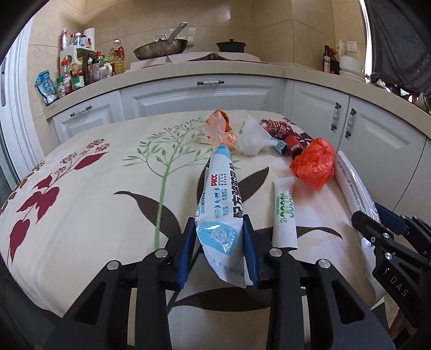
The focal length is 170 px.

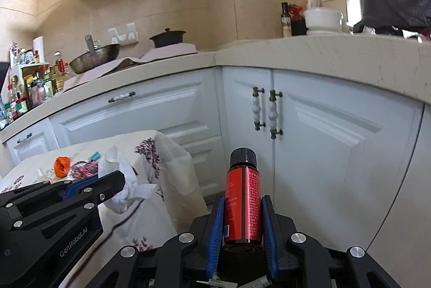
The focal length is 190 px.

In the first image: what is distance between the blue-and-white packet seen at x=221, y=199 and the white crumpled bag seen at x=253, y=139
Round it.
0.12m

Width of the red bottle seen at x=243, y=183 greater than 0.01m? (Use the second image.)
Yes

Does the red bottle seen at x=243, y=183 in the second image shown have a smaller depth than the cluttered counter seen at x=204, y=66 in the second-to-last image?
Yes

